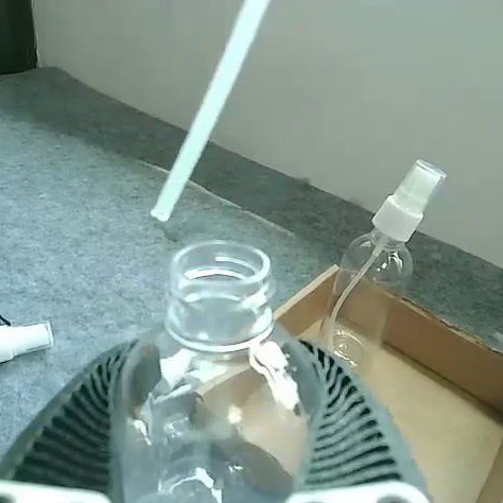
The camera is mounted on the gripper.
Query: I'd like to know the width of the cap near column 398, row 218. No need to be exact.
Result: 18 millimetres
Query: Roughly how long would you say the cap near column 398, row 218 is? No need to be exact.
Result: 43 millimetres
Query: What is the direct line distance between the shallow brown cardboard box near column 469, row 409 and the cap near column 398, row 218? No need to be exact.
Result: 146 millimetres
